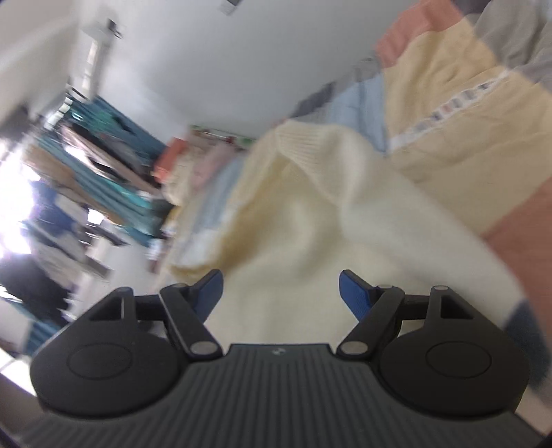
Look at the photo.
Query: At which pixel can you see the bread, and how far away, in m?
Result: Bread not visible.
Query: Tell me the distance from the camera to the surface at (73, 99). Report lengths in m. Leave out the unit.
Result: 1.62
Query: Which is nearer to the camera, would you say: the surface at (77, 180) or the surface at (163, 66)?
Result: surface at (77, 180)
